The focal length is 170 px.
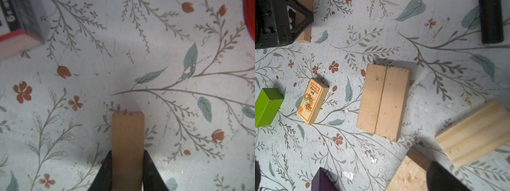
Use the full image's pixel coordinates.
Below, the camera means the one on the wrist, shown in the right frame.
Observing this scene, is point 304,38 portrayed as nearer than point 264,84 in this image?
Yes

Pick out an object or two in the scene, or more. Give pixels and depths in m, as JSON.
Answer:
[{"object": "printed block", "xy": [312, 100], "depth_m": 0.229}, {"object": "lime-green block", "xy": [266, 107], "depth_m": 0.246}]

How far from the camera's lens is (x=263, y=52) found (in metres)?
0.286

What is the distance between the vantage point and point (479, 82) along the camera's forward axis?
0.592 feet

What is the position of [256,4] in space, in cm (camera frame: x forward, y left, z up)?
(14.5, 13.4, 9.2)

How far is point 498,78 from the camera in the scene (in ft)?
0.577

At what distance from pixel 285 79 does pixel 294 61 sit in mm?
36

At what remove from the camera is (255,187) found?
3.08 inches

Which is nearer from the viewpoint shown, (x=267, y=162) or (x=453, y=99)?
(x=453, y=99)

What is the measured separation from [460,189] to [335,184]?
0.646 ft

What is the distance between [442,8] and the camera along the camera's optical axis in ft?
0.609

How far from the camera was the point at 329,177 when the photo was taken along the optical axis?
0.240 meters

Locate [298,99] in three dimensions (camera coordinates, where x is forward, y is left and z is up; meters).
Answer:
(0.256, 0.140, -0.006)

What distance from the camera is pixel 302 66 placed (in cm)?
25.3

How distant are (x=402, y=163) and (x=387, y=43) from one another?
0.124 m

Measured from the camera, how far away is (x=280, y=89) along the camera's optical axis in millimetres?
271

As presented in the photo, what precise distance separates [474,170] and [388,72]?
116 millimetres

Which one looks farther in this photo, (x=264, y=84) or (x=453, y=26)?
(x=264, y=84)
